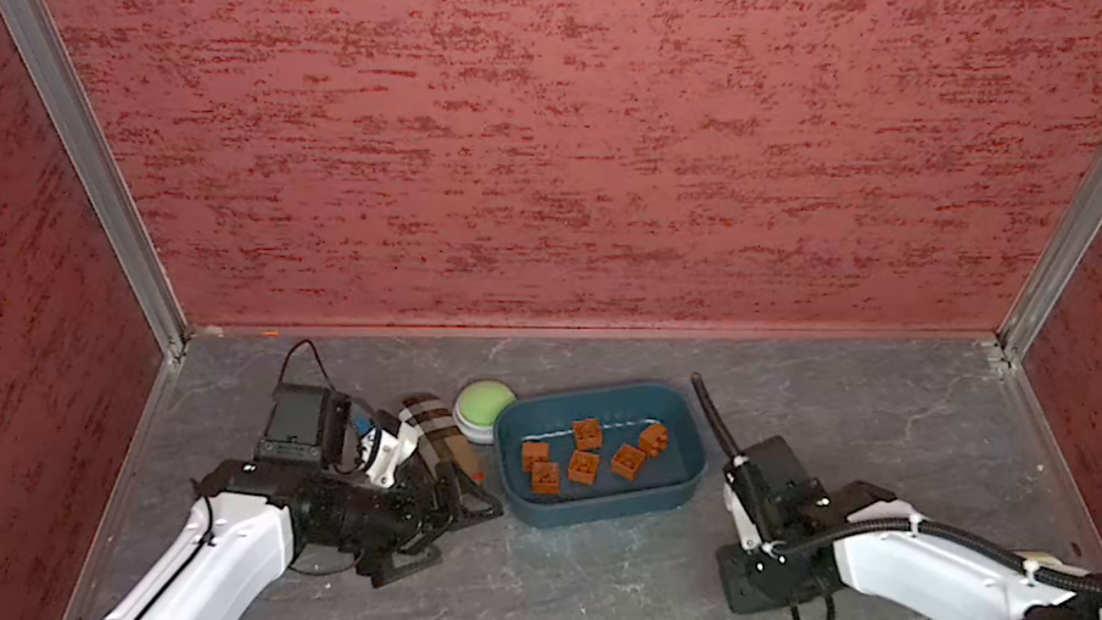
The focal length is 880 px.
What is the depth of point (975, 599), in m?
0.556
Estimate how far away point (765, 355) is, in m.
1.236
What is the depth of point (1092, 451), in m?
1.119
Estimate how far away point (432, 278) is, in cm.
120.7
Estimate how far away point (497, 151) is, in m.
1.060
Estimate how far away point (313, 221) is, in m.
1.137
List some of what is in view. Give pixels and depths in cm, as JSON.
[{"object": "green round ball", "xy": [475, 409], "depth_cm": 112.5}]
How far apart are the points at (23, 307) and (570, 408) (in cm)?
62.4
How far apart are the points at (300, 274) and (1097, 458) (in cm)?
107.0
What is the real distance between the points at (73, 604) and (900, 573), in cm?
91.0
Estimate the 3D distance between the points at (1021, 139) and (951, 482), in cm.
42.0
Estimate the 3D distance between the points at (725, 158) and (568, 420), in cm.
37.2
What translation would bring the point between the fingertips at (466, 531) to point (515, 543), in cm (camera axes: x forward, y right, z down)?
17.4, 3.9, 3.7
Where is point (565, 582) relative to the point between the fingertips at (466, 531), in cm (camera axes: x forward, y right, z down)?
14.0, 9.7, 7.6
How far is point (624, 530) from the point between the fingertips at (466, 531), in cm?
24.7
